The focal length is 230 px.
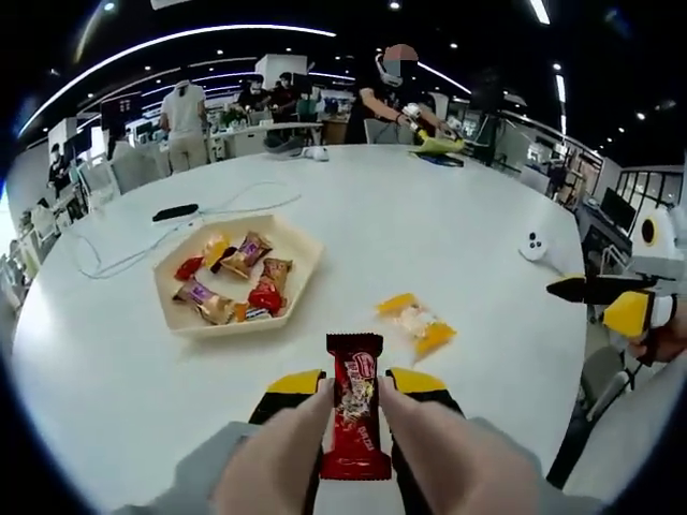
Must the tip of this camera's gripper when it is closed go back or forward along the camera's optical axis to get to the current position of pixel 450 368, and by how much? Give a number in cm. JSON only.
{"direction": "forward", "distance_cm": 5.8}

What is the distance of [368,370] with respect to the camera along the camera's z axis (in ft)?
0.406

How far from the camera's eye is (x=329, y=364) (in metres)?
0.181

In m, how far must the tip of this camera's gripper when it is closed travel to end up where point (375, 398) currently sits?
0.032

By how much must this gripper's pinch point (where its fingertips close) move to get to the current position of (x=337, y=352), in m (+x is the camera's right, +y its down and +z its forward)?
(-0.006, 0.005, 0.012)

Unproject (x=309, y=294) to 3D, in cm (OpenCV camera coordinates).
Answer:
(-4.5, 3.3, 24.5)

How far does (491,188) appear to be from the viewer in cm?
73.6

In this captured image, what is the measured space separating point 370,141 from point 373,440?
1.428 m

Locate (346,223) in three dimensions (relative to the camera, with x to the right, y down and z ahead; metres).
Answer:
(-0.008, -0.067, 0.377)

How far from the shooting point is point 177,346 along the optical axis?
16.7 cm

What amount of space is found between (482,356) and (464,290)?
100mm

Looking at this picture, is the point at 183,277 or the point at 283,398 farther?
the point at 183,277

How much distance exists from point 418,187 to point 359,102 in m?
0.971

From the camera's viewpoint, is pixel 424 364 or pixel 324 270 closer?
pixel 424 364

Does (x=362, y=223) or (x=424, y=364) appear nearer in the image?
(x=424, y=364)

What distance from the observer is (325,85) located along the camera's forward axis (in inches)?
171.00

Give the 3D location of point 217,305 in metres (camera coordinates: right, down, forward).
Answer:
(-0.131, 0.040, 0.193)

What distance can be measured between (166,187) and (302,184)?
49.5cm

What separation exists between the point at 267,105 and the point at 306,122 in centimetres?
95.2

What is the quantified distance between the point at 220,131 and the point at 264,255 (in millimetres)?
3152

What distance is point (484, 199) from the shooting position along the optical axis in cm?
60.6

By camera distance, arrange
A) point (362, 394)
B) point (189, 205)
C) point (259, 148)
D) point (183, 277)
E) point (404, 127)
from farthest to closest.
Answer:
1. point (259, 148)
2. point (404, 127)
3. point (189, 205)
4. point (183, 277)
5. point (362, 394)

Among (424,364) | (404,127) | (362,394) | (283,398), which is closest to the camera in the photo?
(283,398)

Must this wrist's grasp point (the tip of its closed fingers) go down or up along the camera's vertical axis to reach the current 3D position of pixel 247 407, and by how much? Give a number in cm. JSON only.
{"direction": "down", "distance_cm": 6.3}

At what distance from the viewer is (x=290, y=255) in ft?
0.946

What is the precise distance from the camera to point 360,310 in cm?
23.4

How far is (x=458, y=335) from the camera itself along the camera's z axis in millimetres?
213
